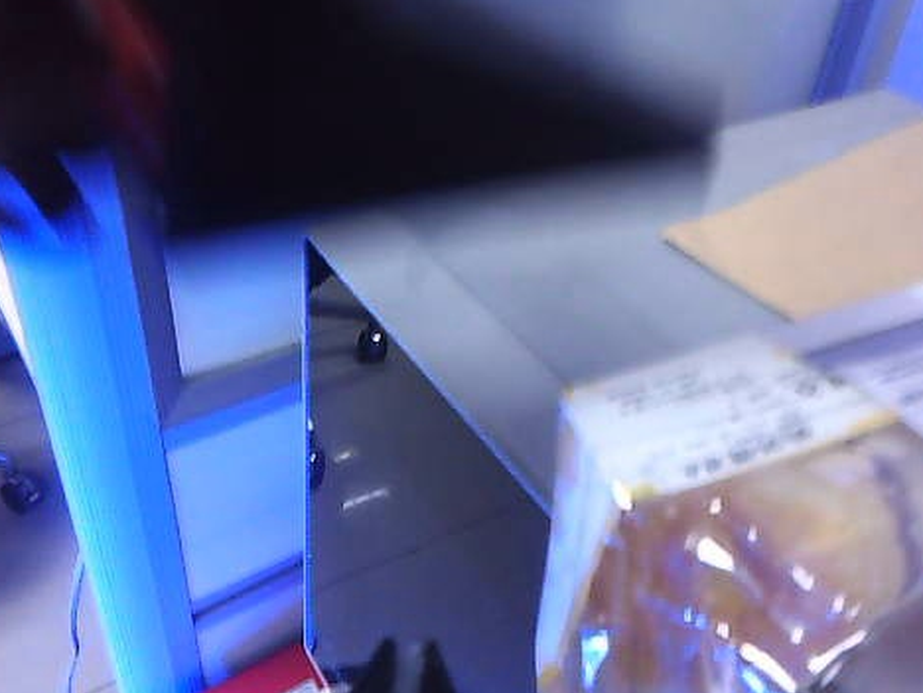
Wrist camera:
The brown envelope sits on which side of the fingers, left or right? Right
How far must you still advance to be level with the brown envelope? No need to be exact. About 24 centimeters
